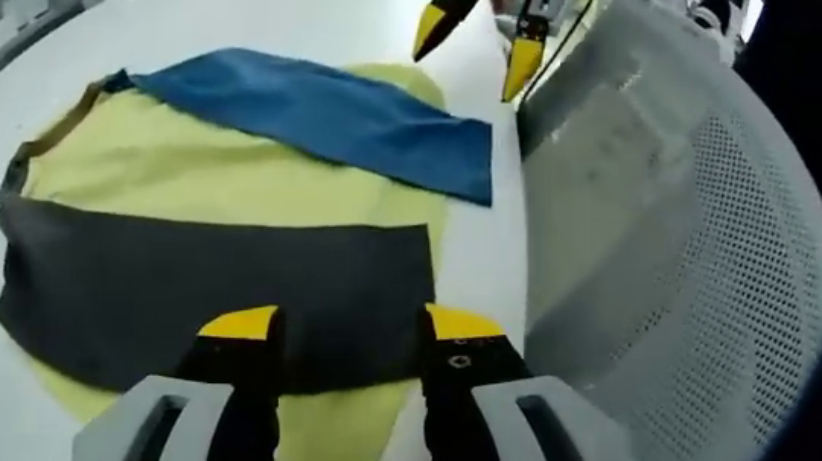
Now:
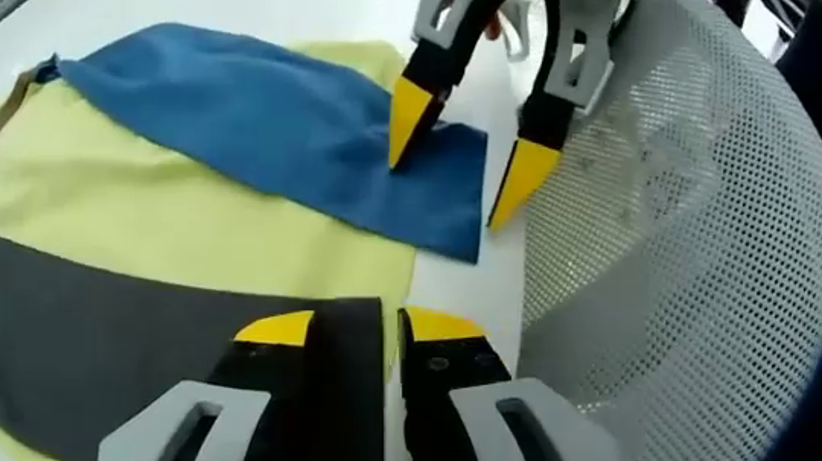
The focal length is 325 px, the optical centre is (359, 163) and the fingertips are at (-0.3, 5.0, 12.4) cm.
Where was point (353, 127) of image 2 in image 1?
[398, 120]
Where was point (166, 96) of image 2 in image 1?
[246, 100]
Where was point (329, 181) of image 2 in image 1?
[383, 155]
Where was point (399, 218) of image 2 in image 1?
[435, 177]
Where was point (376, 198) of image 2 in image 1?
[418, 165]
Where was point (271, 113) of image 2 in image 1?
[334, 111]
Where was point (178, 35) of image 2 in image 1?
[246, 57]
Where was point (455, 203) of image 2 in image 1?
[473, 168]
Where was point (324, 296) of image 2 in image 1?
[386, 225]
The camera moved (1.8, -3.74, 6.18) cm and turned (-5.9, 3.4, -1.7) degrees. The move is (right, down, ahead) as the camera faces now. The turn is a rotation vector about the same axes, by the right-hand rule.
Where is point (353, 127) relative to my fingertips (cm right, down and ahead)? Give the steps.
Match in image 1: (398, 120)
Lens distortion: small
With the camera's turn undone = (398, 120) rotated by (5.9, -3.4, 1.7) degrees = (381, 87)
Parallax in y = 87 - 127 = -40 px
Pixels from centre = 87 - 163 = -76 px
Depth = (focal length * move down - pixels from centre * move ahead) / parallax = (325 * (-3.74) - (-76) * 6.18) / (-40) = (-1215.5 - (-469.68)) / (-40) = -745.82 / (-40) = 18.6 cm
Right of the camera = (x - centre x) * depth / focal length = (353 - 359) * 18.6 / 325 = -0.3 cm
Down from the camera = (y - centre y) * depth / focal length = (127 - 163) * 18.6 / 325 = -2.1 cm
From the fingertips = (right, down, depth) - fingertips = (-0.3, -2.1, 18.6) - (-0.3, 5.0, 12.4) = (0.0, -7.1, 6.2) cm
Between the fingers? no
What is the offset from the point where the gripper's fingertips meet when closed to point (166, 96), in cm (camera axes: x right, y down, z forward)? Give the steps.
Match in image 1: (246, 100)
Lens distortion: too large to triangulate
Depth ≈ 17.2 cm
Right of the camera ≈ -11.9 cm
Down from the camera ≈ -4.1 cm
From the fingertips = (right, down, depth) - fingertips = (-11.9, -4.1, 17.2) - (-0.3, 5.0, 12.4) = (-11.6, -9.1, 4.8) cm
Between the fingers? no
